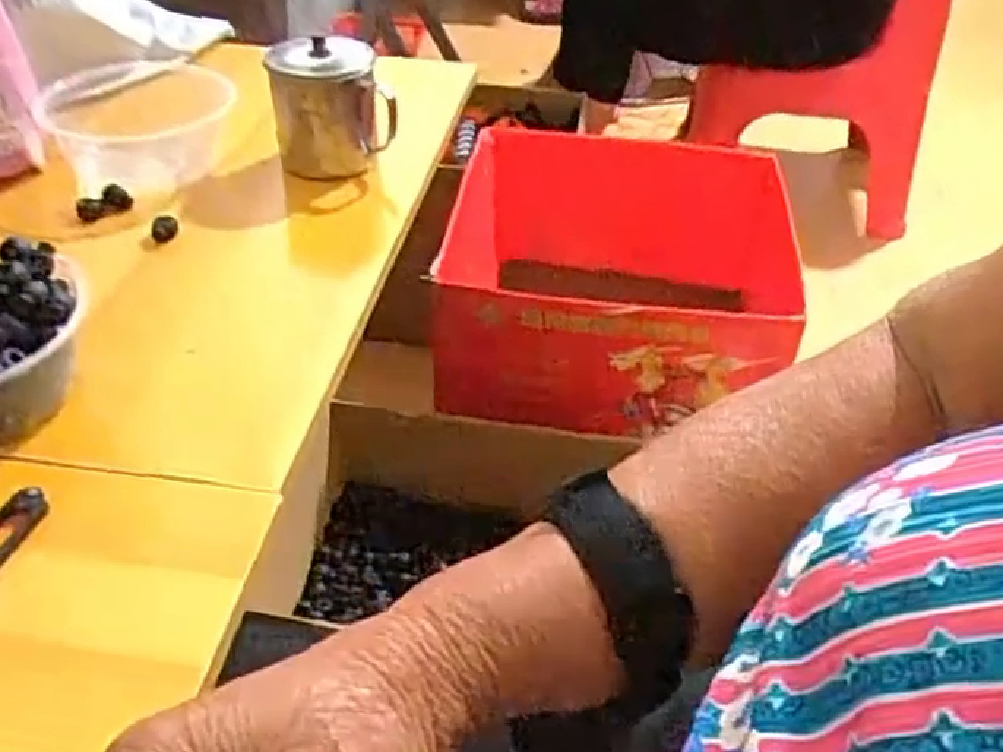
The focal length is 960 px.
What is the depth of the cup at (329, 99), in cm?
74.4
